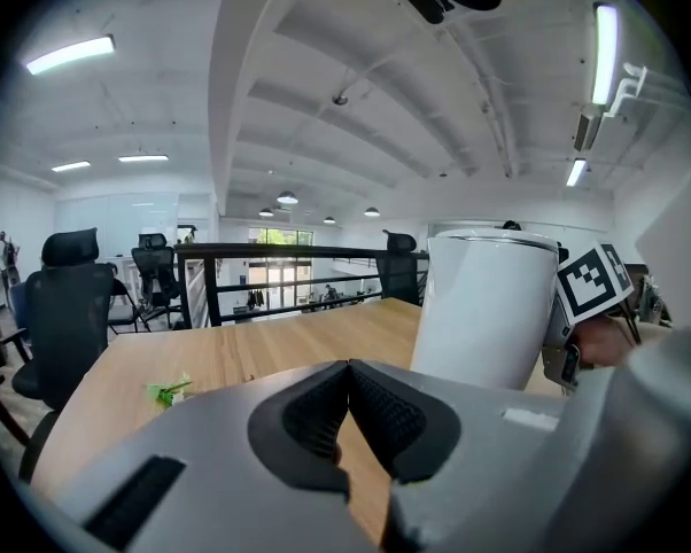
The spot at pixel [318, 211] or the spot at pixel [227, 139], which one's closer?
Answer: The spot at pixel [227, 139]
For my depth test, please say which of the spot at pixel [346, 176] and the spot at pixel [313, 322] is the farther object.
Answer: The spot at pixel [346, 176]
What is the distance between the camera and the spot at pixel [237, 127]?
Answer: 2.61 meters
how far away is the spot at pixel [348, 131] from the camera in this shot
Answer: 3.05 meters
